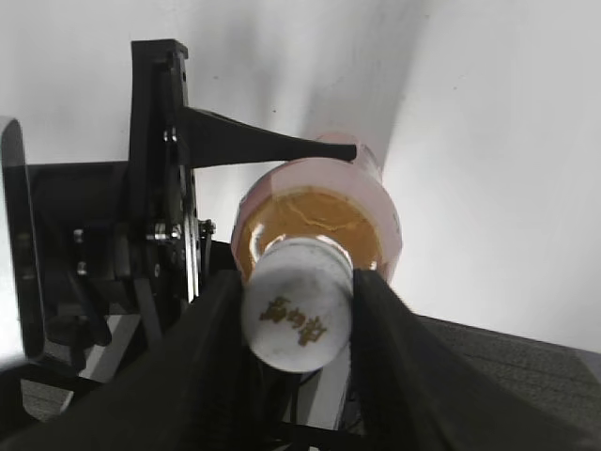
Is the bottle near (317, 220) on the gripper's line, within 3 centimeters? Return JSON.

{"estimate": true}

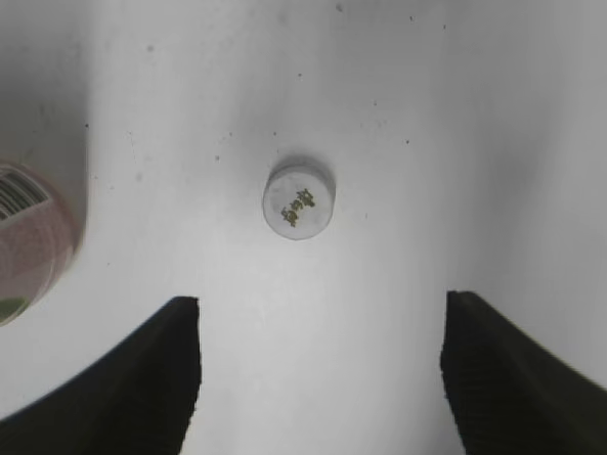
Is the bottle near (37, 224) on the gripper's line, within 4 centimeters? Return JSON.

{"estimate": false}

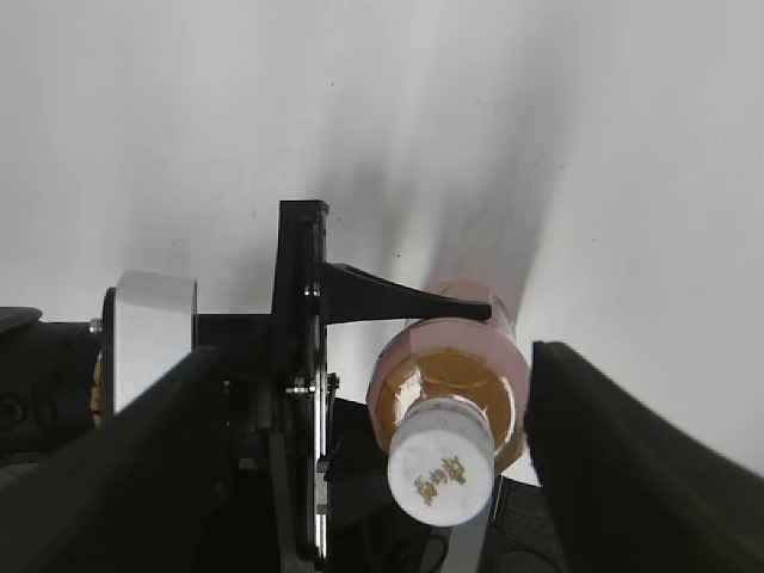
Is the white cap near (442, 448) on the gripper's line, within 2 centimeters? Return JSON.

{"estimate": false}

